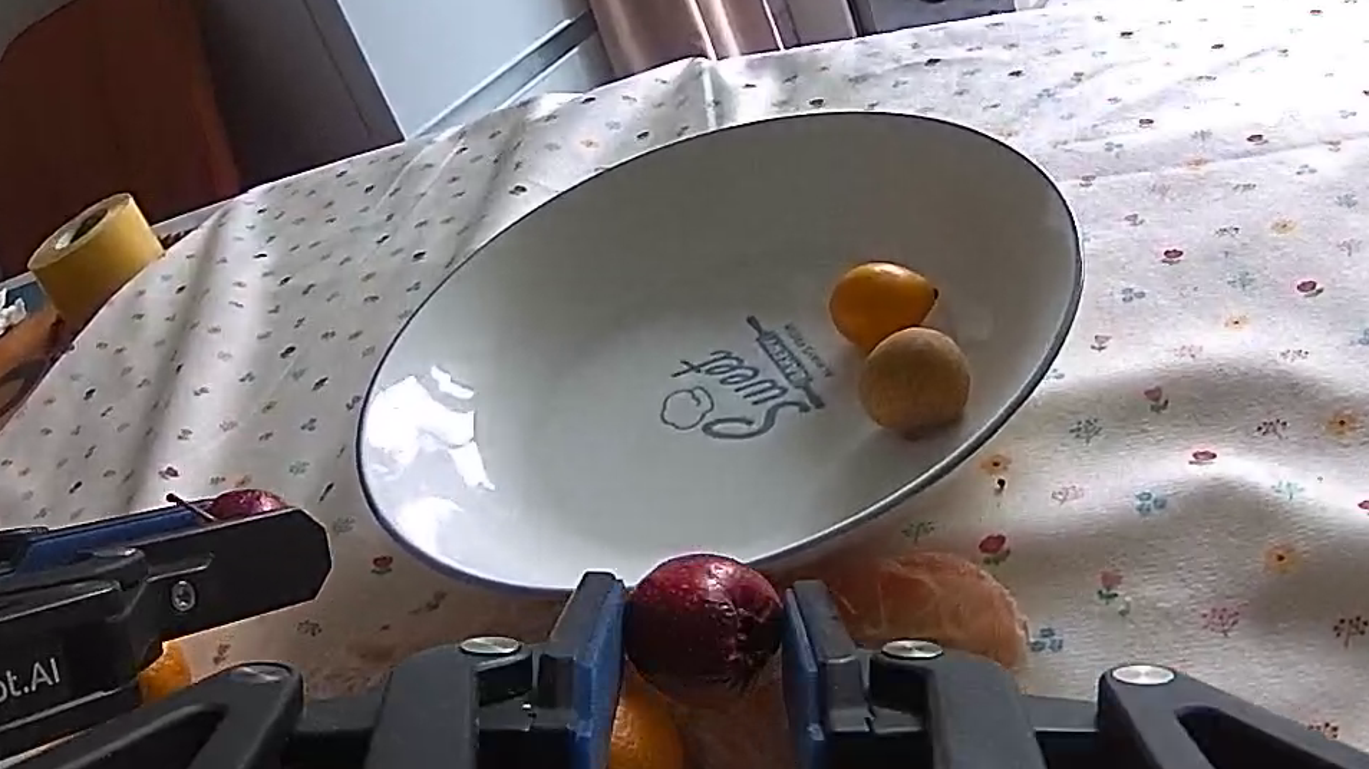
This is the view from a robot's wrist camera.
**Question:** Moving the yellow tape roll horizontally to reach the white bowl at pixel x=627, y=385: right or left?
**Answer:** right

**Question:** As seen in the frame, should the pale fruit at pixel x=914, y=378 be carried up or down to reach the yellow tape roll?
**Answer:** up

**Question:** Seen from the wrist camera, is moving the yellow tape roll toward the pale fruit at pixel x=914, y=378 a move to the right or to the left?
**Answer:** right

**Question:** Vertically in the image, from the yellow tape roll to the white bowl at pixel x=627, y=385: up or down?
**Answer:** down

